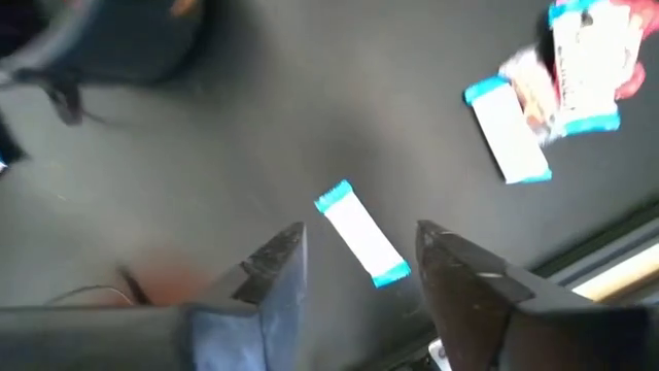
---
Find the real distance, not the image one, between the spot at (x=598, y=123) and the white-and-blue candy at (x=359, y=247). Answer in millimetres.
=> Around 200 mm.
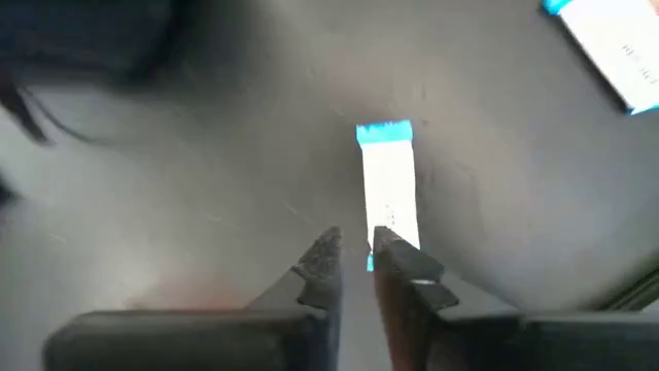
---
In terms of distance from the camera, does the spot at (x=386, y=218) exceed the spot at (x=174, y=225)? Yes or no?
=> No.
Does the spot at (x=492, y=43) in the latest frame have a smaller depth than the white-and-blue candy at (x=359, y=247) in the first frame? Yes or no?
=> Yes.
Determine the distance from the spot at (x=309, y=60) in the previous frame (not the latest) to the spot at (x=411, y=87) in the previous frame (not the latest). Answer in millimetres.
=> Around 85 mm.
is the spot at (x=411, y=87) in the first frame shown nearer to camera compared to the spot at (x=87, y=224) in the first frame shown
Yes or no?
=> Yes.
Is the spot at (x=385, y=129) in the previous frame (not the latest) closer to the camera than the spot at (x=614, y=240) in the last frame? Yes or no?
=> No.
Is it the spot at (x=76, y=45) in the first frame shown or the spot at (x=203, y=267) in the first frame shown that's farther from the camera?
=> The spot at (x=203, y=267) in the first frame shown.
